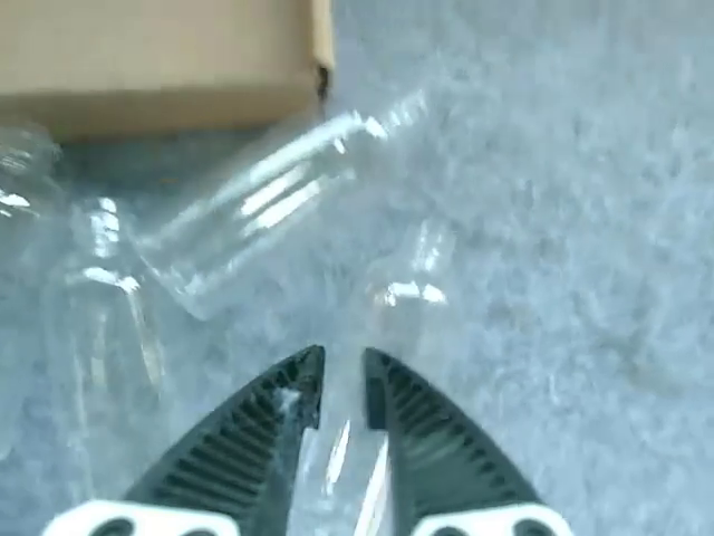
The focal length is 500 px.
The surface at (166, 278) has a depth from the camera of 19 cm.
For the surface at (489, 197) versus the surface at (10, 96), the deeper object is the surface at (489, 197).
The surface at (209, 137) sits 20 cm from the camera.
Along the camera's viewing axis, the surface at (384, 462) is 19 cm out.
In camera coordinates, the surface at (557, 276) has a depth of 20 cm.
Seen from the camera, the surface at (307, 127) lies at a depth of 20 cm.
